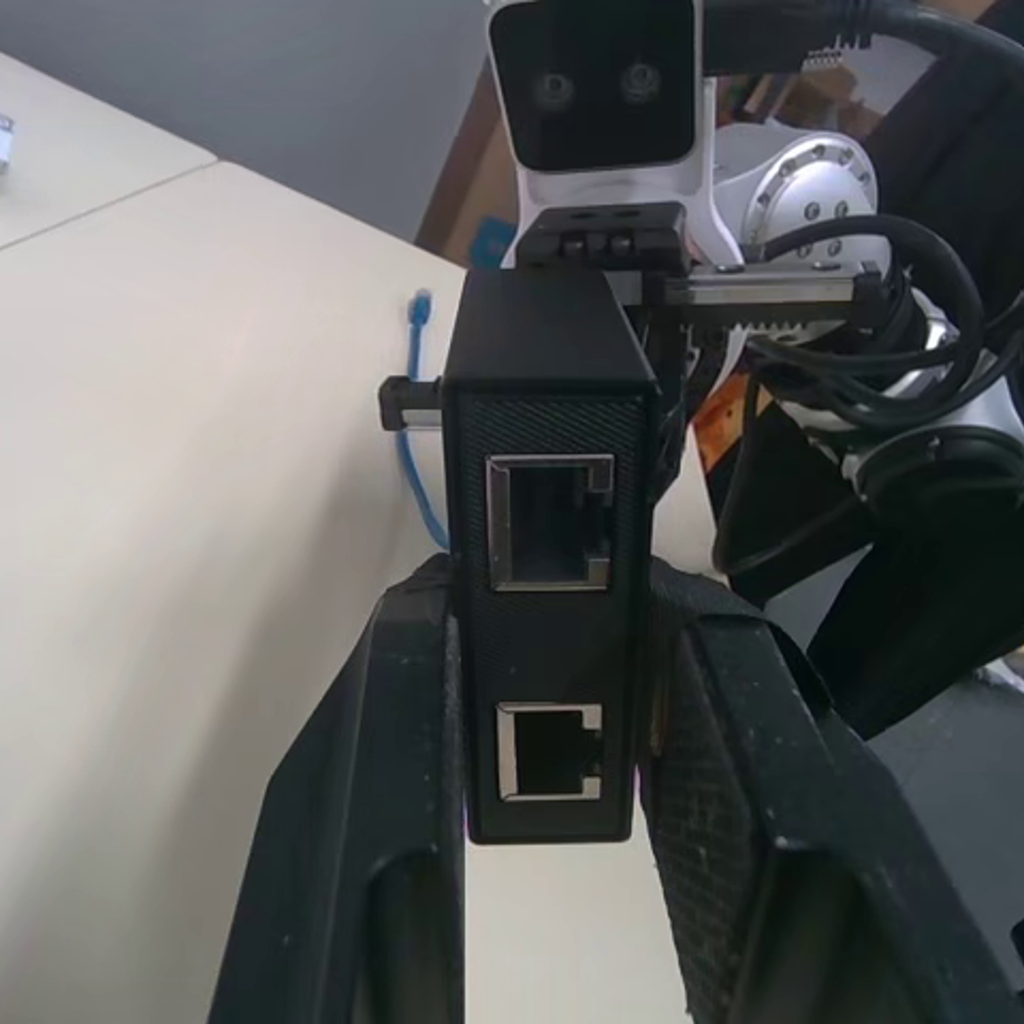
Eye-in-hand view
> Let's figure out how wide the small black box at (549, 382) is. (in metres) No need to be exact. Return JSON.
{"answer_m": 0.02}
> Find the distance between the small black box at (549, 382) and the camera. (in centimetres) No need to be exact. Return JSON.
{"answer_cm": 8}
